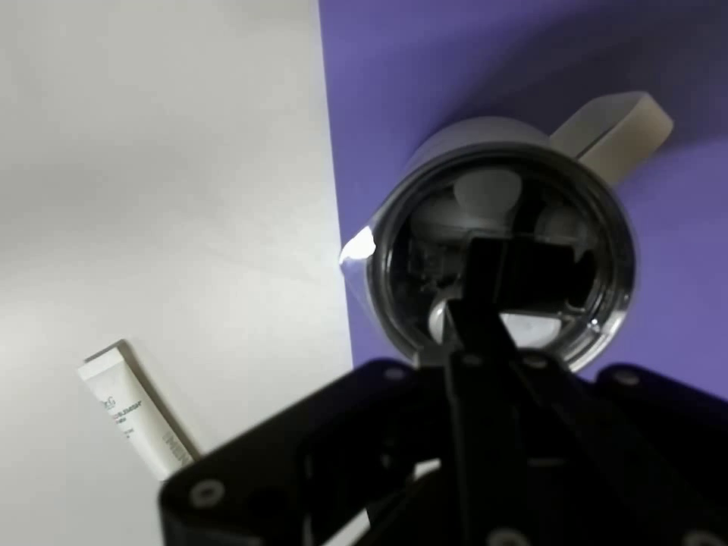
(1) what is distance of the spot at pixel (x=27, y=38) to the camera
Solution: Approx. 27.5 centimeters
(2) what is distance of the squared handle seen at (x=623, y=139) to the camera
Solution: Approx. 17.7 centimeters
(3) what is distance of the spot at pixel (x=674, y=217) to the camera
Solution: Approx. 25.3 centimeters
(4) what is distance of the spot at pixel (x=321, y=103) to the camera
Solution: Approx. 26.2 centimeters
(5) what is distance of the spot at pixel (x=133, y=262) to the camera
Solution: Approx. 30.8 centimeters
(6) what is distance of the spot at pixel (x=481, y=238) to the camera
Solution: Approx. 17.9 centimeters
